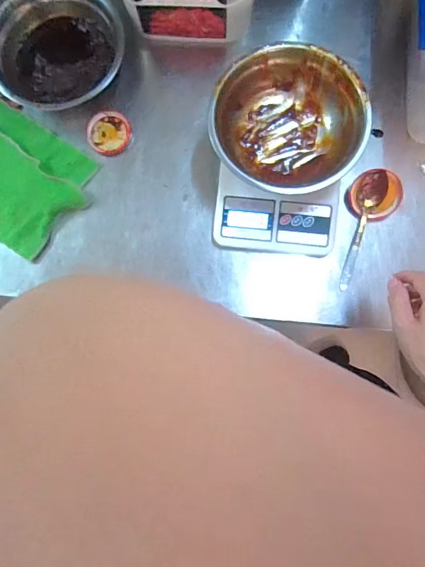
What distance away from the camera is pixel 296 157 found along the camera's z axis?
50.9 centimetres

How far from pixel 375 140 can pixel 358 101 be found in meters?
0.102

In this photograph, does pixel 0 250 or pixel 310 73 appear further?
pixel 0 250

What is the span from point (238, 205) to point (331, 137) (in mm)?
145

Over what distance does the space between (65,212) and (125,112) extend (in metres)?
0.173

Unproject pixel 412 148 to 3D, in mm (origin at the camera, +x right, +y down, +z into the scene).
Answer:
(273, -184, 542)

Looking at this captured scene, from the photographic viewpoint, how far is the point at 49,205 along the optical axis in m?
0.533

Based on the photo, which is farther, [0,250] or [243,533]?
[0,250]

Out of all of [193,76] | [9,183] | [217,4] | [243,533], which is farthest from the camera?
[193,76]

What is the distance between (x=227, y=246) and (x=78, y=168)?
0.237m

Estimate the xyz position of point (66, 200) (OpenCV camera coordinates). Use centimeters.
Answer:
(-20.3, -11.5, 53.5)

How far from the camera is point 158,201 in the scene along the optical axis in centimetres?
54.5

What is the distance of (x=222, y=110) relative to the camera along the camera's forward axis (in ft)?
1.567

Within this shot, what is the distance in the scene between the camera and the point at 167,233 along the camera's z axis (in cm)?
54.3

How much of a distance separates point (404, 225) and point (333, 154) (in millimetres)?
140

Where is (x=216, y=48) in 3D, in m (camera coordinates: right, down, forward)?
(0.006, -0.361, 0.594)

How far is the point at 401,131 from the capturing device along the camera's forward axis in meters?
0.547

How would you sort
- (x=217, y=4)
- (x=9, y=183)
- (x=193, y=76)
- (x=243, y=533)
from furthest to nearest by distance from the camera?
(x=193, y=76) → (x=9, y=183) → (x=217, y=4) → (x=243, y=533)

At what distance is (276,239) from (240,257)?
5.4 centimetres

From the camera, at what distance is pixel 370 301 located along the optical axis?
52.2 centimetres

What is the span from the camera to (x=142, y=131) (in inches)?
21.97

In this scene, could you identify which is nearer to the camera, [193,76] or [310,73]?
[310,73]

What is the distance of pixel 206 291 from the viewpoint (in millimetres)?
534
